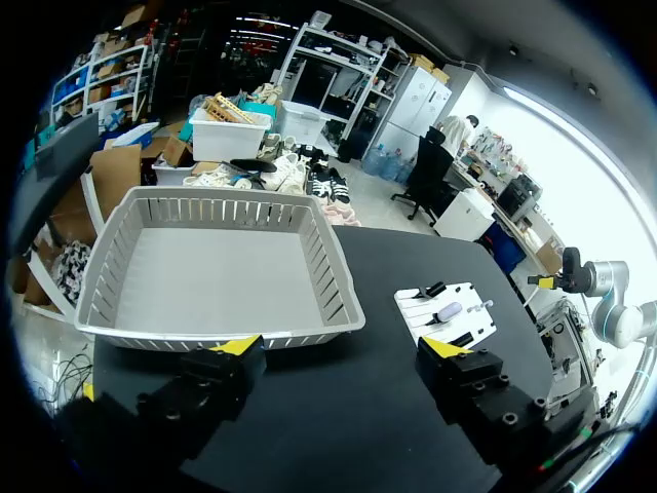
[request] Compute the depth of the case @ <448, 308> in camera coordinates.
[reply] about 34.7 centimetres
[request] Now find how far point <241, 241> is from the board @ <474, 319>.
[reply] about 52.5 centimetres
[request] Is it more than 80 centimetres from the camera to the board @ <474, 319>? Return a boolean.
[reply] false
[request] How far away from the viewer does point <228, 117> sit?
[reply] about 82.3 centimetres
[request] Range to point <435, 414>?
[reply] about 25.2 centimetres
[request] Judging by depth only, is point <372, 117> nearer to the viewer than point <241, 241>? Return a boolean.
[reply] false
